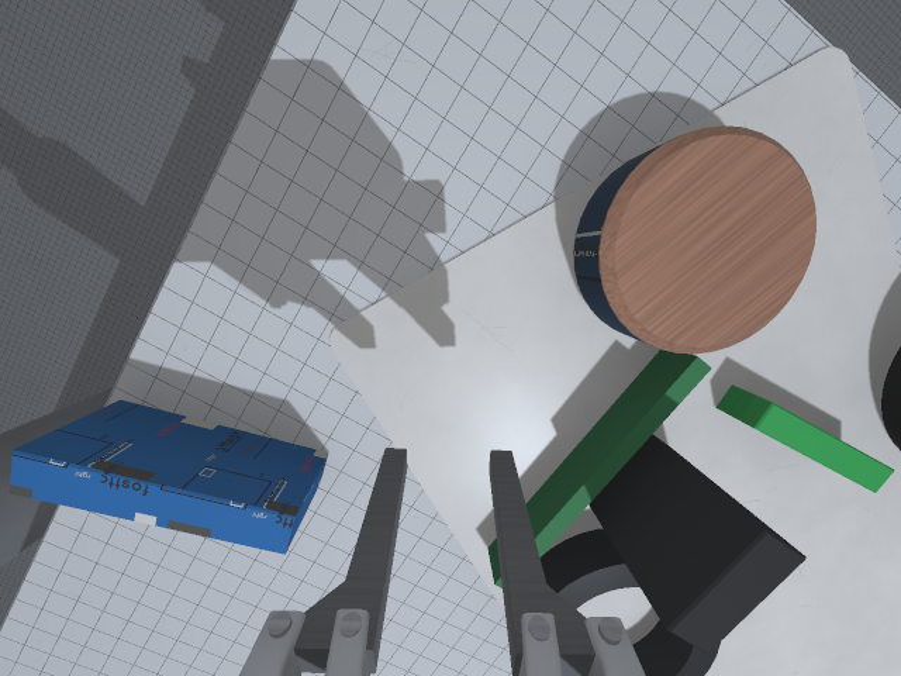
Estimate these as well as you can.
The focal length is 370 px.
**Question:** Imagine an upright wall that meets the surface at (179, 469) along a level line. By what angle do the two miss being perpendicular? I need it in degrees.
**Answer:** 90

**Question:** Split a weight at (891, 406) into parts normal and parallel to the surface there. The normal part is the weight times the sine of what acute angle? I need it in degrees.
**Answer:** 16

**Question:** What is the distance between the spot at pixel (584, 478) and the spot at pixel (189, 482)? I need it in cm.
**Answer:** 17

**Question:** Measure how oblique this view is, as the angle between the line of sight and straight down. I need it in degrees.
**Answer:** 13

